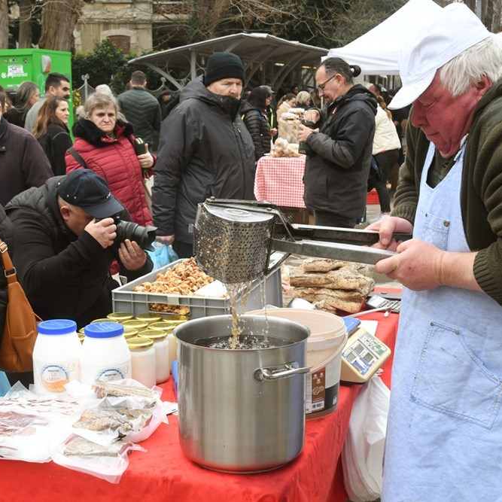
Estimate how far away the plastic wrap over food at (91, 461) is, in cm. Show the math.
Opposite edges: (52, 460), (145, 449)
Real size ≈ 24.2 cm
Size in pixels = √((145 − 52)² + (460 − 449)²) = 94 px
Focal length ≈ 710 px
Distance = focal length × real size / size in pixels = 710 × 24.2 / 94 = 182.8 cm
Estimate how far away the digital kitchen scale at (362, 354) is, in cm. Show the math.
Opposite edges: (376, 337), (340, 381)
Real size ≈ 20.6 cm
Size in pixels = √((376 − 340)² + (381 − 337)²) = 57 px
Distance = focal length × real size / size in pixels = 710 × 20.6 / 57 = 256.6 cm
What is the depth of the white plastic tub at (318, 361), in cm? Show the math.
Opposite edges: (269, 306), (331, 412)
Real size ≈ 36.3 cm
Size in pixels = √((331 − 269)² + (412 − 306)²) = 123 px
Distance = focal length × real size / size in pixels = 710 × 36.3 / 123 = 209.5 cm
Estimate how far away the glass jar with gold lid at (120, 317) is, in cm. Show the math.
Opposite edges: (107, 317), (133, 315)
Real size ≈ 9.8 cm
Size in pixels = √((133 − 107)² + (317 − 315)²) = 26 px
Distance = focal length × real size / size in pixels = 710 × 9.8 / 26 = 267.6 cm
